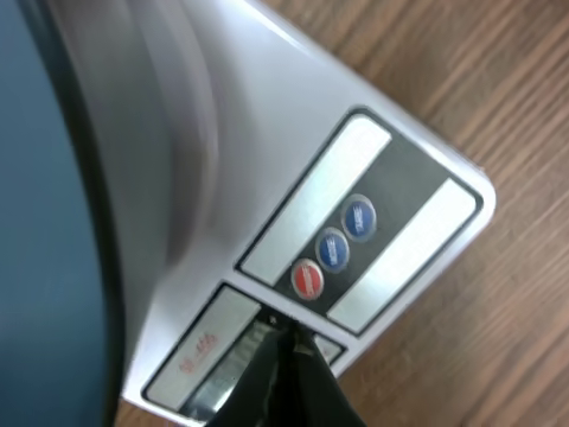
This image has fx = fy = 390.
<question>Is the gap between the camera and the red button near [306, 281] smaller than 28 centimetres? Answer in JSON.</question>
<answer>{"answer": true}</answer>
<question>Which is closer to the camera if you compare the point at [551, 267] and the point at [317, 107]? Answer in JSON.</question>
<answer>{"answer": "point at [317, 107]"}</answer>
<question>What distance is the point at [479, 257] from the camera at, in centimetres? Answer in JSON.</question>
<answer>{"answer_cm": 14.6}</answer>
<question>How far are the point at [352, 234] and the point at [168, 165] from each other, in centimetres? Answer in JSON.</question>
<answer>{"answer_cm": 6.4}</answer>
<question>dist the point at [317, 107] to the red button near [306, 281], in centimetres? Answer in JSON.</question>
<answer>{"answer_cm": 6.0}</answer>
<question>In the actual world, the point at [524, 19] is how far from the point at [256, 223], in centimetres? Answer in JSON.</question>
<answer>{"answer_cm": 10.6}</answer>
